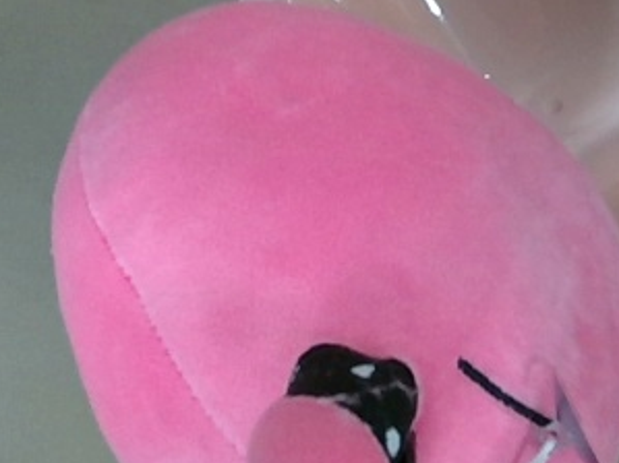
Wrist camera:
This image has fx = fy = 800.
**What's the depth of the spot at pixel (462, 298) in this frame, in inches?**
From where the picture was taken, the spot at pixel (462, 298) is about 6.4 inches away.

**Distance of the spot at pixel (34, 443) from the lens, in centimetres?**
The z-distance from the camera to the spot at pixel (34, 443) is 59.7 centimetres.

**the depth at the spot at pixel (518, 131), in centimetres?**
The spot at pixel (518, 131) sits 18.7 centimetres from the camera.

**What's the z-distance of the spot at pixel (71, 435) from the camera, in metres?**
In this image, the depth of the spot at pixel (71, 435) is roughly 0.586 metres.

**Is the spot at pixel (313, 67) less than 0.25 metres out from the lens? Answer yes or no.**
yes

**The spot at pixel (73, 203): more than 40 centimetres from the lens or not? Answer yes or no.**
no

